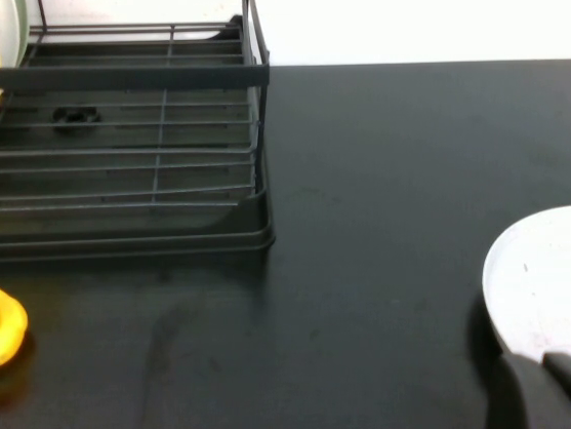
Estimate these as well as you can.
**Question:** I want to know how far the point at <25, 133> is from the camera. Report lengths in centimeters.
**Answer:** 52.9 cm

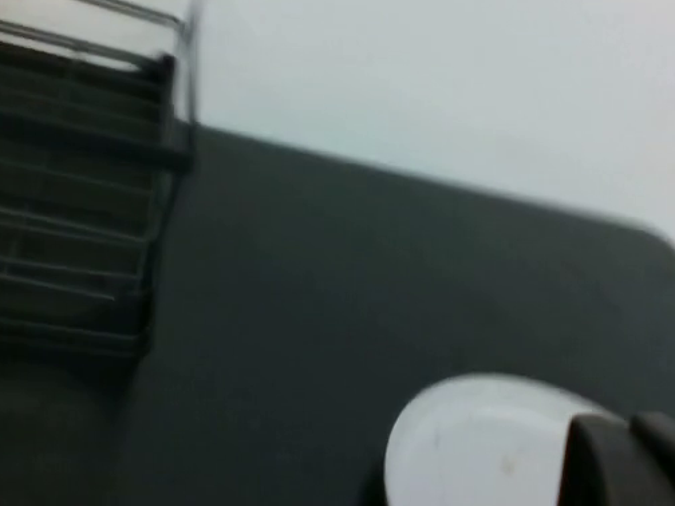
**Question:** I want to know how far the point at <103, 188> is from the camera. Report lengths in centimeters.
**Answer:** 55.8 cm

